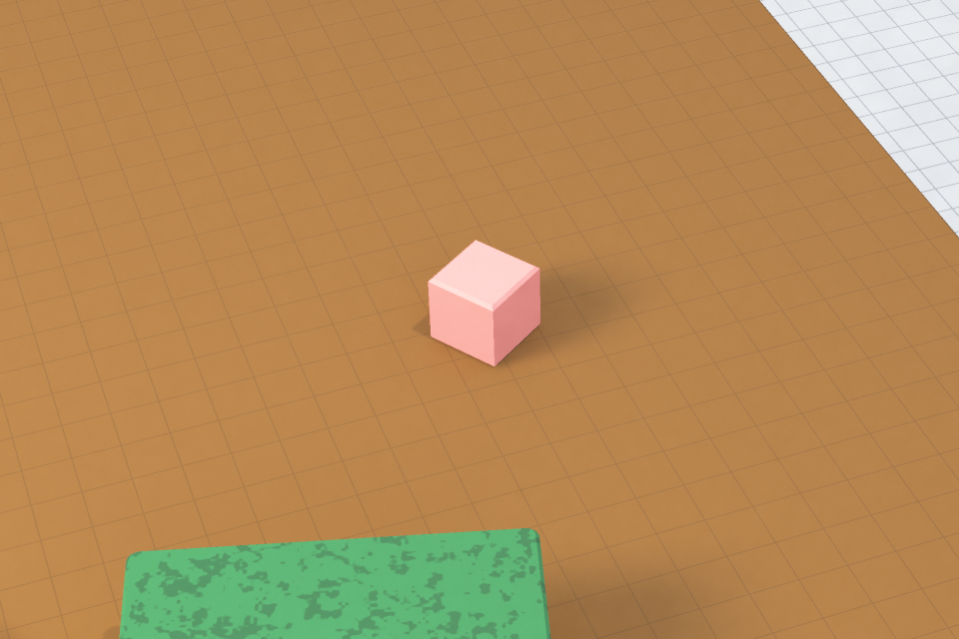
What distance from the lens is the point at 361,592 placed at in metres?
0.540

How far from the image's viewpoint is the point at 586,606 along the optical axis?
580 mm

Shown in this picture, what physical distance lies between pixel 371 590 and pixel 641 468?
110 millimetres

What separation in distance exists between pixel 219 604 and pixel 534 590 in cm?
7.9

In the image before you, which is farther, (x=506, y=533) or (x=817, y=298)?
(x=817, y=298)

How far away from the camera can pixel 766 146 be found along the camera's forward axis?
2.404ft

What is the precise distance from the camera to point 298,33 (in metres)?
0.791

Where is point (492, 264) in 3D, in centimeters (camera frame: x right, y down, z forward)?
(0.4, -1.7, 65.1)

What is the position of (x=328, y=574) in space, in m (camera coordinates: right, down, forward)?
(-0.038, 0.064, 0.545)

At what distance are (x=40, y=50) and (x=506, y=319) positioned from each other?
0.788ft

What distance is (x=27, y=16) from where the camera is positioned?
2.639ft

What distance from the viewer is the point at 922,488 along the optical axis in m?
0.610

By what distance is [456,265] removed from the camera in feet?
2.137

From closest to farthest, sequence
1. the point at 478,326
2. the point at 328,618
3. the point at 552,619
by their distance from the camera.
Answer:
the point at 328,618 < the point at 552,619 < the point at 478,326

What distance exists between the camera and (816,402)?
2.090ft

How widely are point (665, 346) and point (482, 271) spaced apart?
61 millimetres

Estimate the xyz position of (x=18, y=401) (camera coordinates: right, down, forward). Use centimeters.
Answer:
(-13.8, 2.5, 64.6)

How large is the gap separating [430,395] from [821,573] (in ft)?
0.426

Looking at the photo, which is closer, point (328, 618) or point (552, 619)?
point (328, 618)

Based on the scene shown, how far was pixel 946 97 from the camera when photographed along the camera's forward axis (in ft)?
7.633

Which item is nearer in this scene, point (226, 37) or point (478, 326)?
point (478, 326)

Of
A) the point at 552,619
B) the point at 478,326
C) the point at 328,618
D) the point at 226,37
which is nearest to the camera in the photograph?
the point at 328,618

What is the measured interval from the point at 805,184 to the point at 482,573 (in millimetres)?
230
